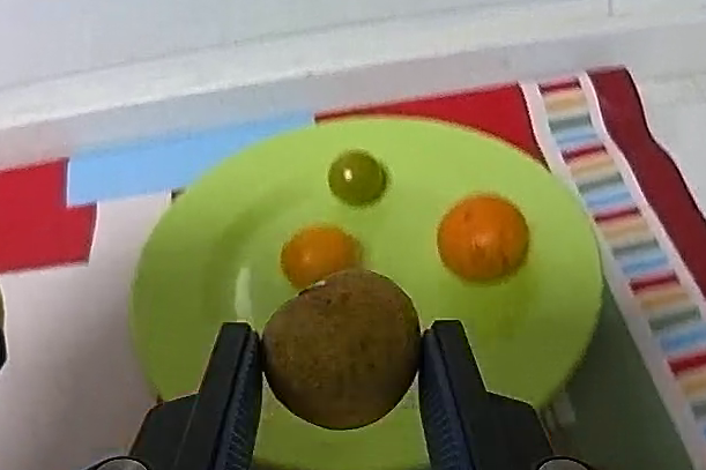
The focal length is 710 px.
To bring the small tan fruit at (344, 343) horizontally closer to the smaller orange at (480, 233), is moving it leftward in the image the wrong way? Yes
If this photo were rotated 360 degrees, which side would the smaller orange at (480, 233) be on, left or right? Right
